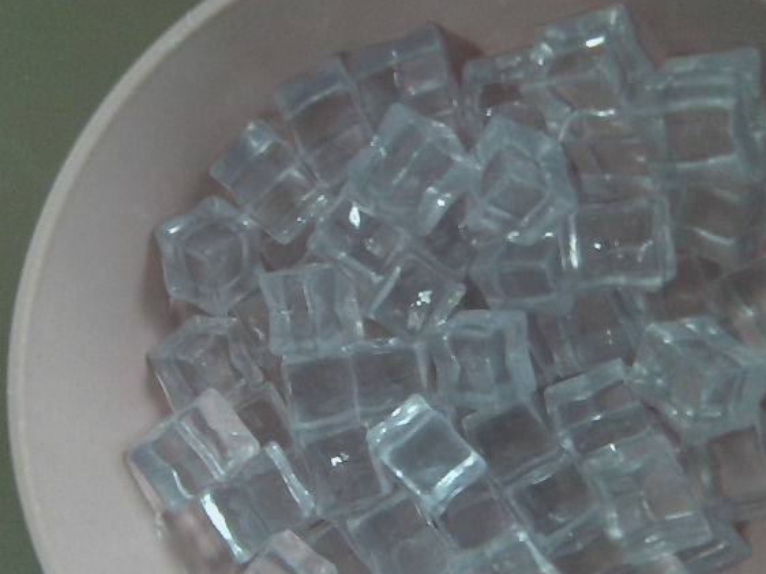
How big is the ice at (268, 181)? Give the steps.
True size ≈ 2.9 cm
Edges: (235, 143), (306, 224)
Size in pixels = √((306 - 235)² + (224 - 143)²) = 108 px
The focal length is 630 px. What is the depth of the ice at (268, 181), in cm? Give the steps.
Depth = focal length · true size / size in pixels = 630 · 2.9 / 108 = 16.9 cm
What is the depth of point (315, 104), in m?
0.167
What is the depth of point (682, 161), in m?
0.149
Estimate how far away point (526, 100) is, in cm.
16.0
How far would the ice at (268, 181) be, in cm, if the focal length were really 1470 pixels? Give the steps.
Depth = focal length · true size / size in pixels = 1470 · 2.9 / 108 = 39.5 cm
